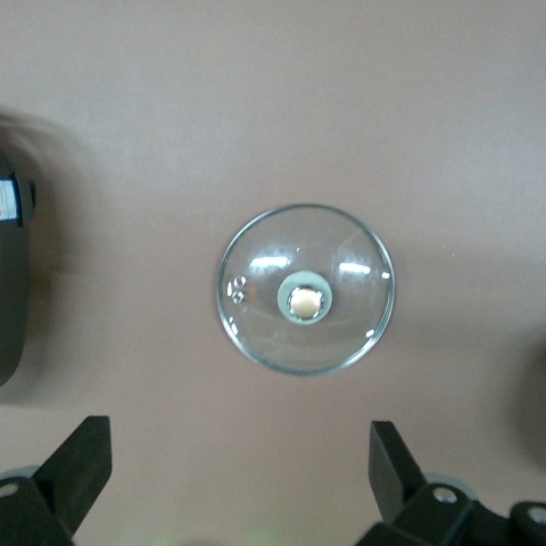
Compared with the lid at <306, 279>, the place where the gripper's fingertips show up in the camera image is lower.
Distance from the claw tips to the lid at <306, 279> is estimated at 40.7 centimeters.
